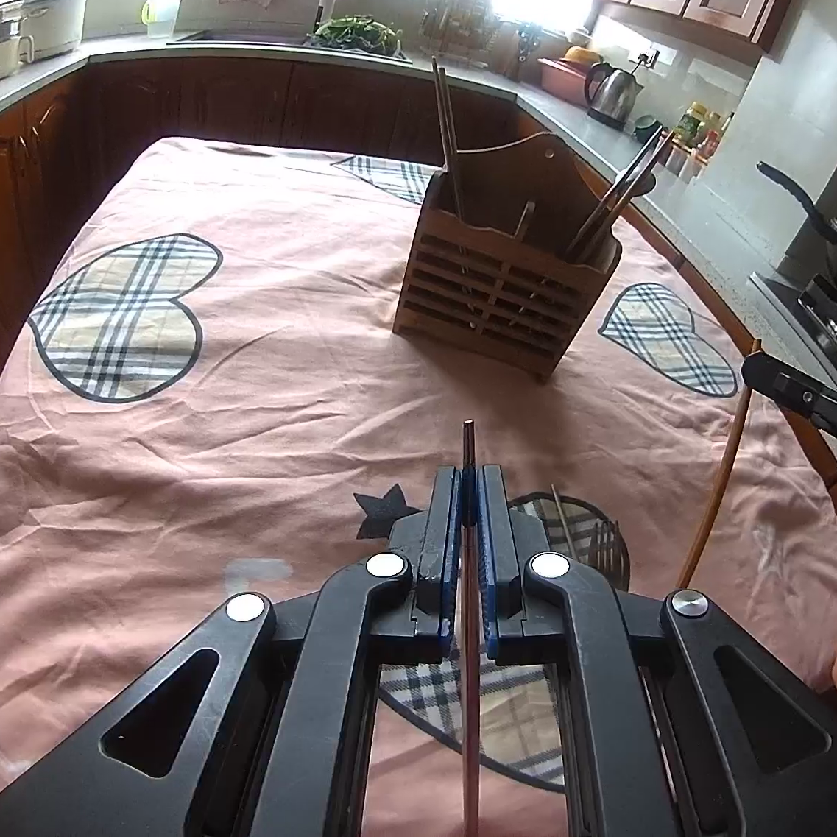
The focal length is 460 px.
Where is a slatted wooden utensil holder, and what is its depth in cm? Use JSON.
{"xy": [491, 286], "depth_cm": 34.2}
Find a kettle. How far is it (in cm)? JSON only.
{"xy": [609, 104], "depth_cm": 138.8}
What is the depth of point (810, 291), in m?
0.657
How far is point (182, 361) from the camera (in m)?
0.283
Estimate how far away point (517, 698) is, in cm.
20.0
